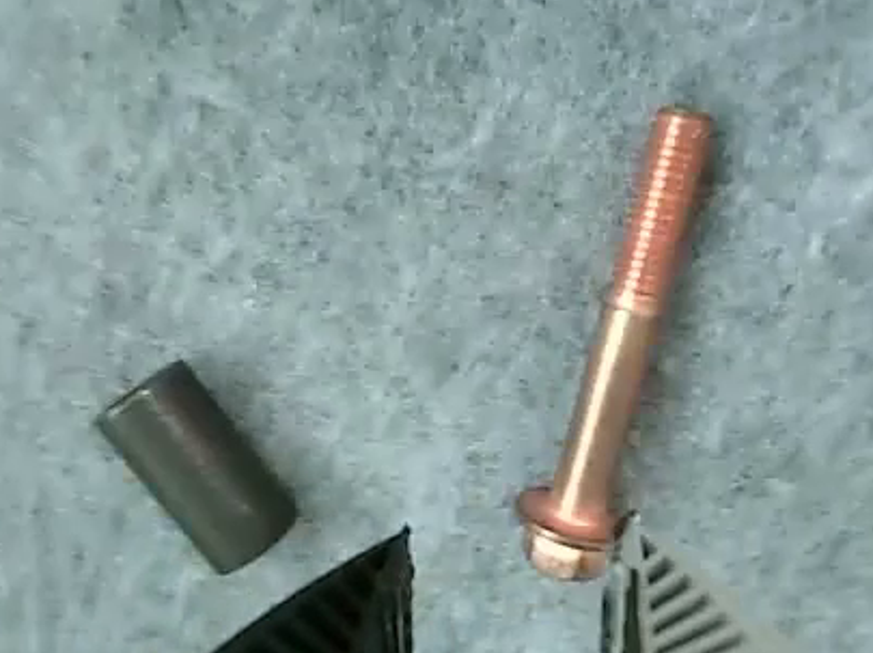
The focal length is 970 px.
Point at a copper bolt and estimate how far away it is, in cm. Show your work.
Pixel: (570, 520)
Edges: (551, 574), (668, 108)
Span in the image = √((668 − 551)² + (574 − 108)²) = 480 px
True span ≈ 7.7 cm
Depth = focal length × true span ÷ span in the image = 970 × 7.7 ÷ 480 = 15.6 cm
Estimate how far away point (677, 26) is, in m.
0.142
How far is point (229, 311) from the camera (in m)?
0.167
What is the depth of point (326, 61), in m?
0.149
